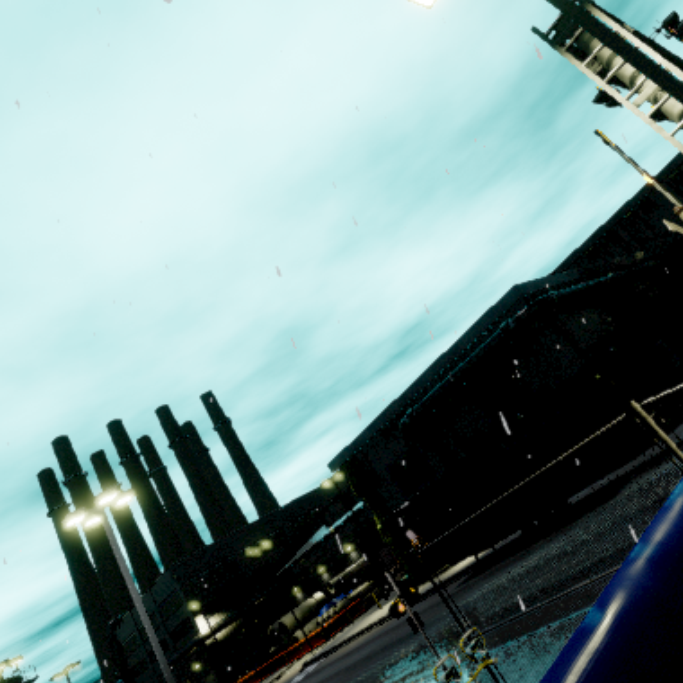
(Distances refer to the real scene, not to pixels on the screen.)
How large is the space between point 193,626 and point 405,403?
146 ft

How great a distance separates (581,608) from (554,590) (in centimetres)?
493

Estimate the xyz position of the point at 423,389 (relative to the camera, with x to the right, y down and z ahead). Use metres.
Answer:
(5.41, 2.95, 40.42)

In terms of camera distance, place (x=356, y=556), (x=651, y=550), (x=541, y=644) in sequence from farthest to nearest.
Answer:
(x=356, y=556) > (x=541, y=644) > (x=651, y=550)

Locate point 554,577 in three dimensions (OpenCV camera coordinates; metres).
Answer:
(6.87, 7.54, 20.53)

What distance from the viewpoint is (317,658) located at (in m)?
47.0

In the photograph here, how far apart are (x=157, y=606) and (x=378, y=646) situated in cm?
5068

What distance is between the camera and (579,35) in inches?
383

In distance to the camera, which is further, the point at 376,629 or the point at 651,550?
the point at 376,629

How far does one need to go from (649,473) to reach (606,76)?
2067 centimetres

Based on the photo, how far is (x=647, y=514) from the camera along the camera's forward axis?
1991cm

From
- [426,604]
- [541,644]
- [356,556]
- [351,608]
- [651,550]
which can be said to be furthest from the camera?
[356,556]

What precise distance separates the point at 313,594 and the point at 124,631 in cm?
3179

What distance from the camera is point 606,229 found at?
5833 centimetres

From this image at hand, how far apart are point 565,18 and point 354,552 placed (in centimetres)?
5922

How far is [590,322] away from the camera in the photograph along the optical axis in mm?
38883

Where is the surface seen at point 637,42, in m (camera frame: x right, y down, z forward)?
(4.82, -4.94, 9.17)

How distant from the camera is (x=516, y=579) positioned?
80.4 feet

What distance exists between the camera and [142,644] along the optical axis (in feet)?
257

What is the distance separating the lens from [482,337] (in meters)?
37.4

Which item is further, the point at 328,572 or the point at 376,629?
the point at 328,572

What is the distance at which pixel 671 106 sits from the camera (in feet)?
30.8

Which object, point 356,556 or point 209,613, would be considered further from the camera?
point 209,613
